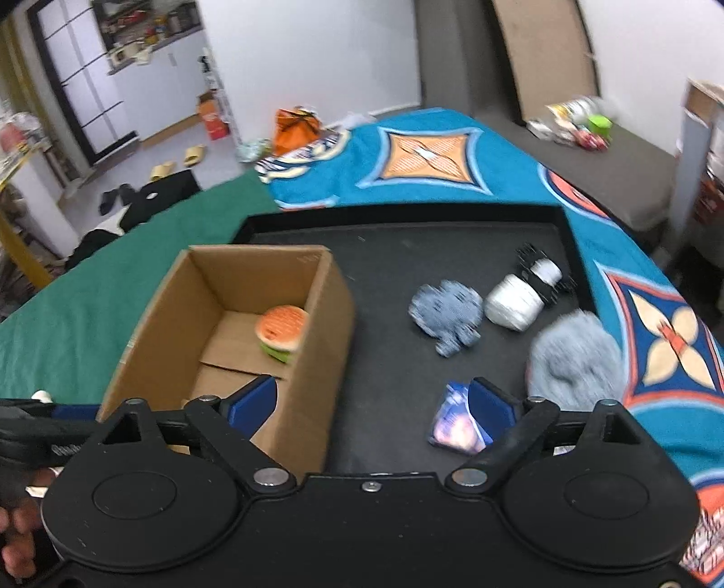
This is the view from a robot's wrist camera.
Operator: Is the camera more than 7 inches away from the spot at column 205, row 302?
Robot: yes
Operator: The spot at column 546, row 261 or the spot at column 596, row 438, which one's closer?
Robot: the spot at column 596, row 438
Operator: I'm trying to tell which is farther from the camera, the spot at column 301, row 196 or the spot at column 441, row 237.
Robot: the spot at column 301, row 196
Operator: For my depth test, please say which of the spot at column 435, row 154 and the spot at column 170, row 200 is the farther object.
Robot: the spot at column 170, row 200
